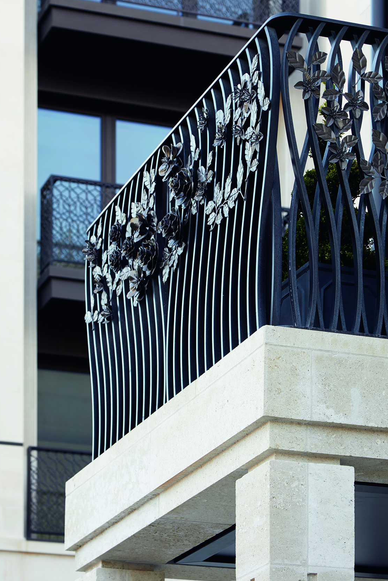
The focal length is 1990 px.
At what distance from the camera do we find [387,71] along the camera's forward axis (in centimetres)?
1062

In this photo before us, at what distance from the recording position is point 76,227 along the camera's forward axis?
29223 millimetres

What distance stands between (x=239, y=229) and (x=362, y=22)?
24.2ft

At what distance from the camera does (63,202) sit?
29.0 m

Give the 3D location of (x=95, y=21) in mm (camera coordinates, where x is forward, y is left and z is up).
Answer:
(30540, 1509, 4140)

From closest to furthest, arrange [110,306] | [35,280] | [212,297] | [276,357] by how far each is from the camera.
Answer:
[276,357] → [212,297] → [110,306] → [35,280]

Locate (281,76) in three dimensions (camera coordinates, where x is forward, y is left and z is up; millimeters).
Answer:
(10204, -447, 1101)

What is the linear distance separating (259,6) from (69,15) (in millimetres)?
4486

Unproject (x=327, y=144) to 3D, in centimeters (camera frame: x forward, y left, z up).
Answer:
(1023, -69, 75)

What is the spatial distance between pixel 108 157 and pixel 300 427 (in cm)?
2151

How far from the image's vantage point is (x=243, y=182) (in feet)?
35.2

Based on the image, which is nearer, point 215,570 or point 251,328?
point 251,328

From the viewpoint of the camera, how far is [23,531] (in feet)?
84.3

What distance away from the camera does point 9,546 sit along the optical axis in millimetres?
25312

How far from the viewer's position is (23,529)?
2569cm

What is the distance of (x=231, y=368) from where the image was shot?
33.1ft

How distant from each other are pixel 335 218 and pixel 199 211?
1.73 metres

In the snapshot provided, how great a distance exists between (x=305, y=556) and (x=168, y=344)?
3492 mm

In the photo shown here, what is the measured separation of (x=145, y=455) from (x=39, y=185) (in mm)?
18181

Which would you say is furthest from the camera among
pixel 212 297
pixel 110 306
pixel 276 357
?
pixel 110 306

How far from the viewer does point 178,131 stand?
12732mm

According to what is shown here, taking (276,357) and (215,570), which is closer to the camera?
(276,357)

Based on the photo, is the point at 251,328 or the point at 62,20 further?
the point at 62,20
